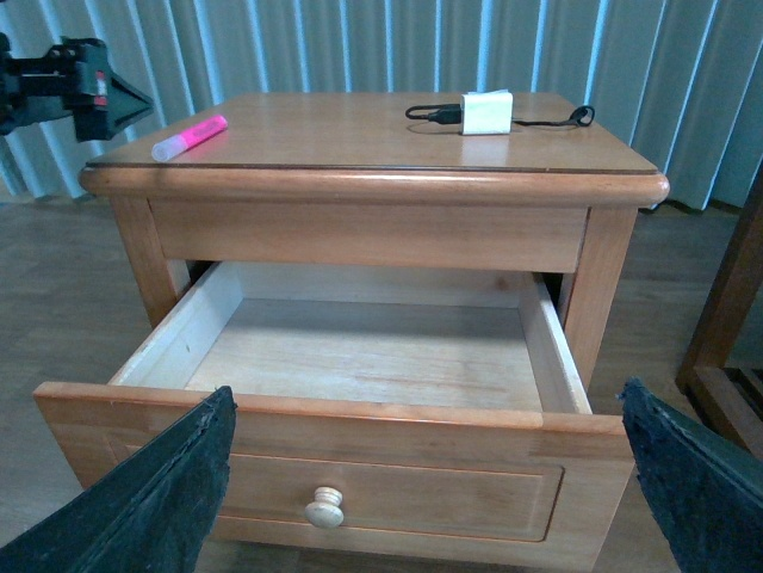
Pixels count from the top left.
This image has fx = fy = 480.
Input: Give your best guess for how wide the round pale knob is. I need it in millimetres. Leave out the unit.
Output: 21
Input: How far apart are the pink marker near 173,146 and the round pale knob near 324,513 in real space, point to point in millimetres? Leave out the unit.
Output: 320
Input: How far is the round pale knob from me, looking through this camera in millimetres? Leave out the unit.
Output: 291
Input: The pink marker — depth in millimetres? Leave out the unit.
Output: 406
